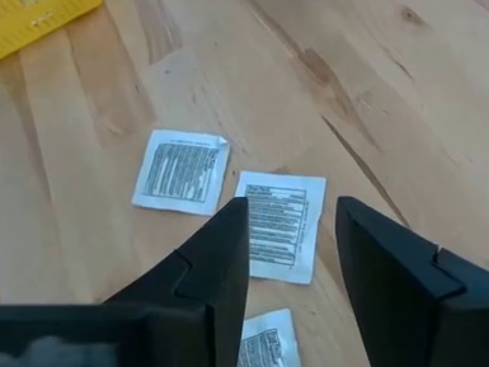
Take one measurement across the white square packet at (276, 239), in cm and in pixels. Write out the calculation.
Real size ≈ 5.6 cm
Edges: (273, 279), (282, 174)
Size in pixels = √((282 - 273)² + (279 - 174)²) = 105 px
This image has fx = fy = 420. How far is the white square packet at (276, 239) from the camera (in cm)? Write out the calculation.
Distance = focal length · real size / size in pixels = 420 · 5.6 / 105 = 22.4 cm
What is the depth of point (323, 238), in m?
0.208
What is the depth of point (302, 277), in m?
0.202
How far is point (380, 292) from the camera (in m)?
0.079
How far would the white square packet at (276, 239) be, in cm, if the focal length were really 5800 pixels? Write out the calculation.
Distance = focal length · real size / size in pixels = 5800 · 5.6 / 105 = 309.3 cm
